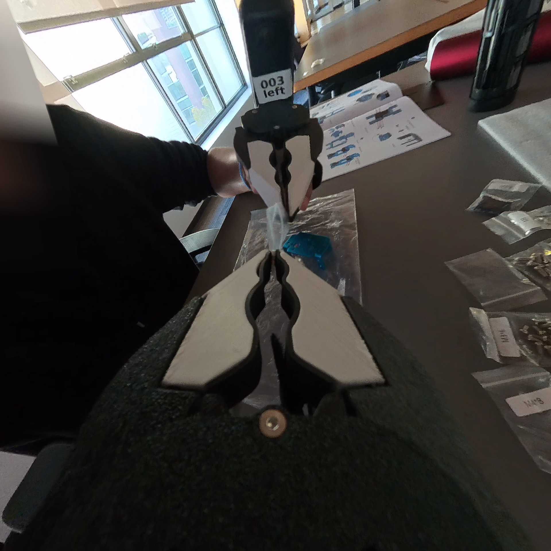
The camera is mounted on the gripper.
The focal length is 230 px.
> Range to point <131, 46>, in centimetres?
210 cm
> distance camera point <194, 37>
In centimetres, please.
292 cm
> Next, the distance between point <345, 8> and point <298, 36>. In centimetres, please.
116 cm
> Can you tell how far point <492, 180> is from the camera, in centimetres?
26 cm
> Point <345, 8> — depth, in centimetres?
412 cm
